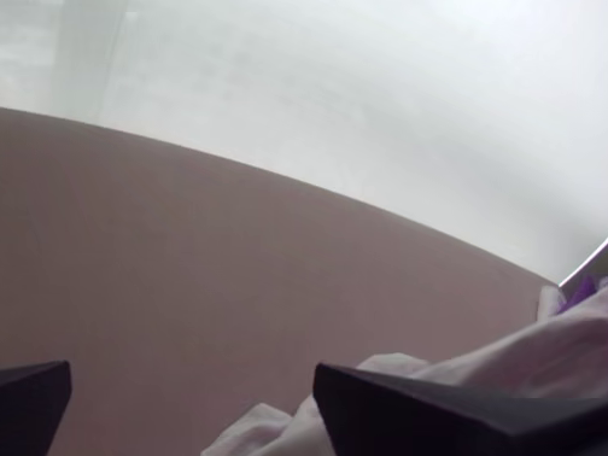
- Which of pixel (498, 129) and pixel (356, 449) is at the greater distance from the camera? Reply in plain English.
- The more distant is pixel (498, 129).
- Camera-to-pixel (507, 320) range? Reply in plain English.
- Roughly 58.0 cm from the viewpoint.
- From the camera, how far is pixel (17, 432)? Reply in plain English.
- Estimated at 6.1 cm.
- What is the depth value of pixel (329, 18)? Reply in plain English.
- Maybe 50.5 cm.
